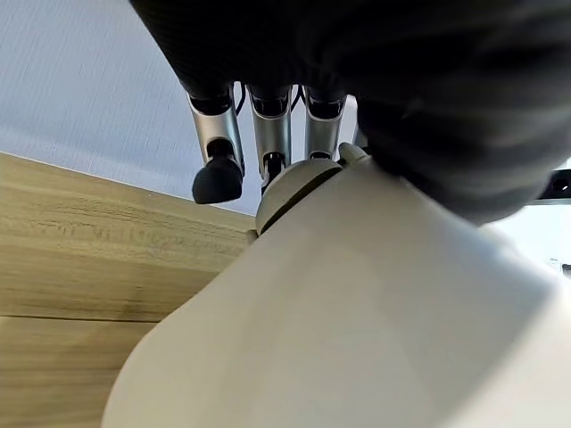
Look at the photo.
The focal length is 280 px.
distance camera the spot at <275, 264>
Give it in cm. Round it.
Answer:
Depth: 8 cm.
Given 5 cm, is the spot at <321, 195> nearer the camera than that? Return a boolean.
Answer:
False
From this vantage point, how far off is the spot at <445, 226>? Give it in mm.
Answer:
69 mm or so.
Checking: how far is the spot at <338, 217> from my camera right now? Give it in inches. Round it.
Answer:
I'd estimate 3 in.
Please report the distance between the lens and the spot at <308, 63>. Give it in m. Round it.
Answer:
Roughly 0.06 m.
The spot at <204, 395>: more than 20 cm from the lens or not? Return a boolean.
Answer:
False
